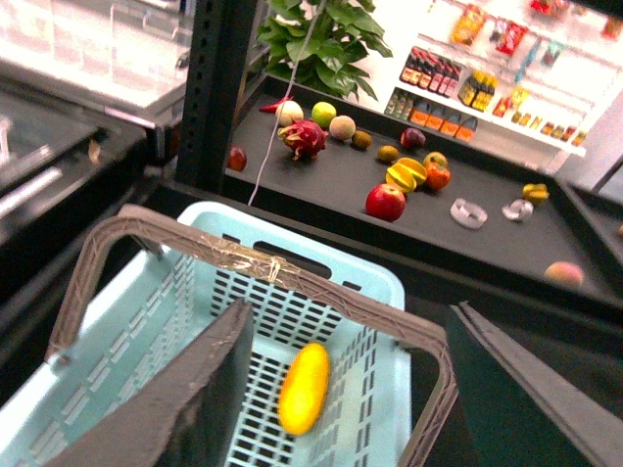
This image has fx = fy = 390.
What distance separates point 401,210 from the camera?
99.1 cm
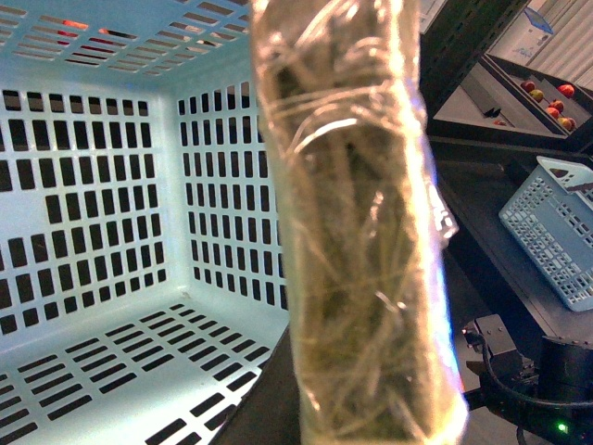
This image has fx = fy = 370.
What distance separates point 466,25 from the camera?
79.3 cm
